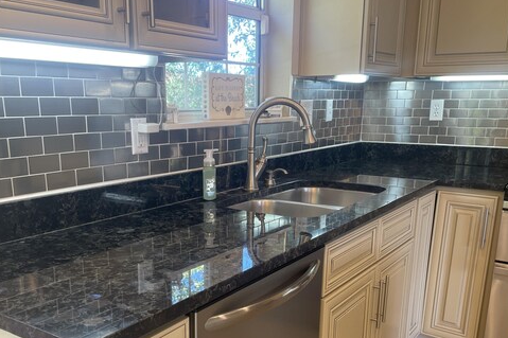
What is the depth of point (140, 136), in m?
1.749
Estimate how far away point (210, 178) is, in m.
1.992
